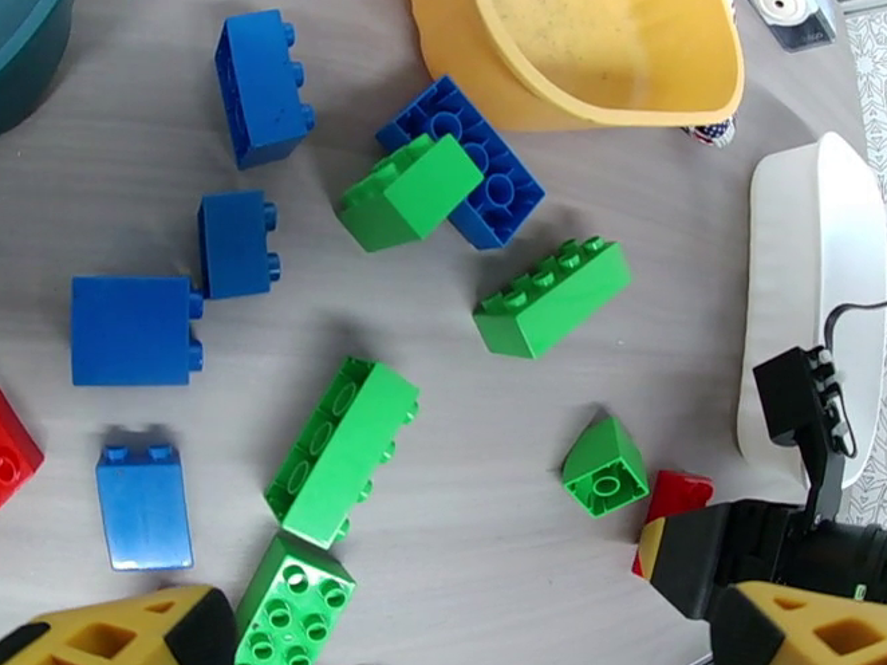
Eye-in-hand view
Toward which side of the frame must the chunky blue plastic brick near (261, 81) be moved to get to the green brick near (521, 321)? Say left or right.
right
Which horizontal direction does the chunky blue plastic brick near (261, 81) take toward the yellow bin near (551, 47) in this image, right or left?
right
hey, quick one: if someone slid the yellow bin near (551, 47) over to the chunky blue plastic brick near (261, 81), would it be getting closer to the camera or farther from it?
closer
